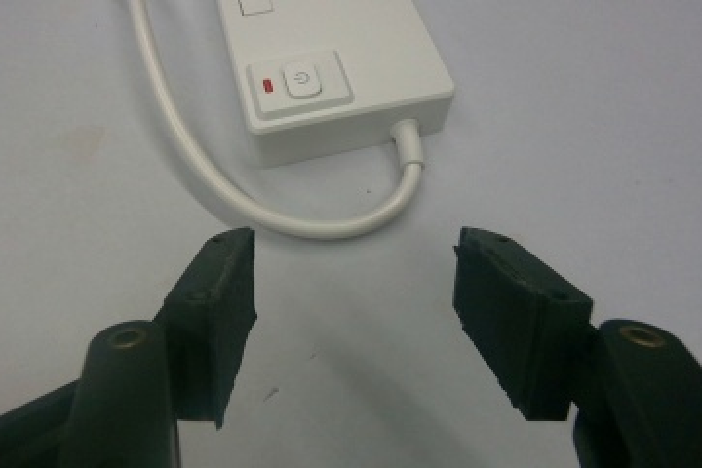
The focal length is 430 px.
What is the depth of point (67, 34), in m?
0.210
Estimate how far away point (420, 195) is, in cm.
17.6
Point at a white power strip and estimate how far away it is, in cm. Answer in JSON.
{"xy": [342, 73], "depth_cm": 16.9}
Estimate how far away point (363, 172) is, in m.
0.180
